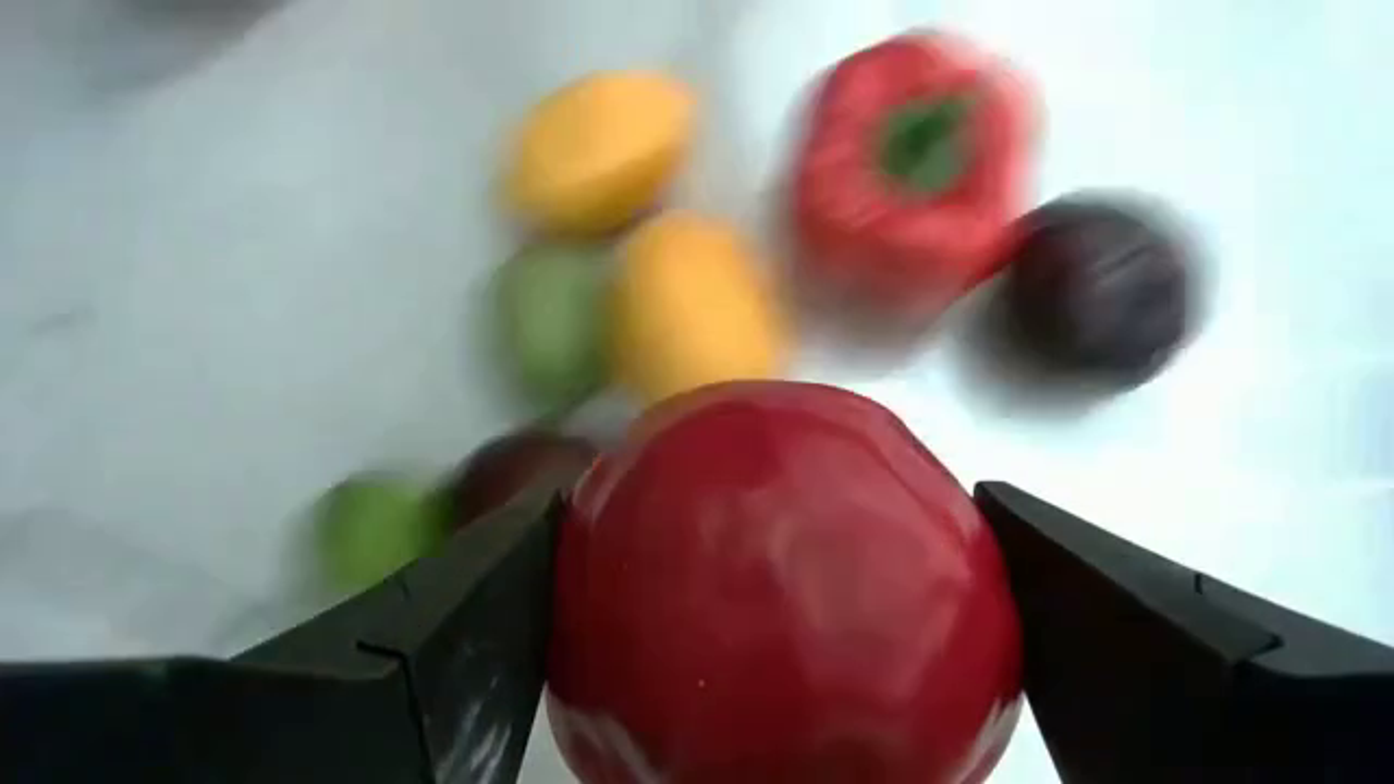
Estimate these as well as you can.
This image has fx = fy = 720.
1. If the yellow lemon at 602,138 rolls and bumps the red pepper at 911,162, does the red pepper at 911,162 get pushed left or right as the camera sees it?
right
2. If a robot sorting these two by position mixed up its rule and ordered them left-to-right instead of right-to-left, which comes first, the yellow lemon or the red pepper at 911,162?
the yellow lemon
